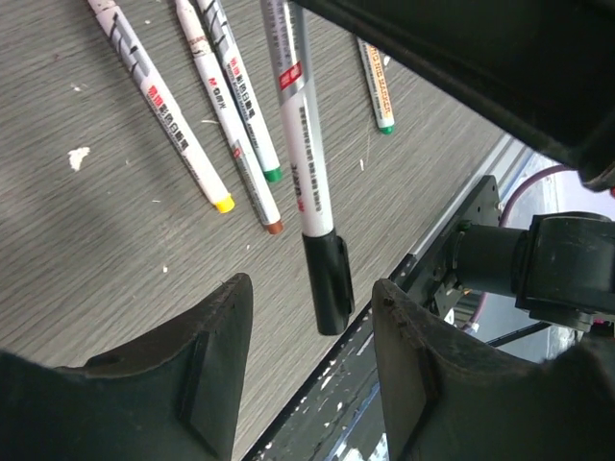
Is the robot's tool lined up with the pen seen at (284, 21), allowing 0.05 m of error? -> No
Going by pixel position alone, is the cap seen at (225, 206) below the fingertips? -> No.
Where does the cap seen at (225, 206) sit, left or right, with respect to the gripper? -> Left.
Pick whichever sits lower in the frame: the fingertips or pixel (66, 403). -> Pixel (66, 403).
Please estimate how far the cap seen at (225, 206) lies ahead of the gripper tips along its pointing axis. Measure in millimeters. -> Approx. 63 mm.
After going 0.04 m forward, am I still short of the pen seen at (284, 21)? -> No
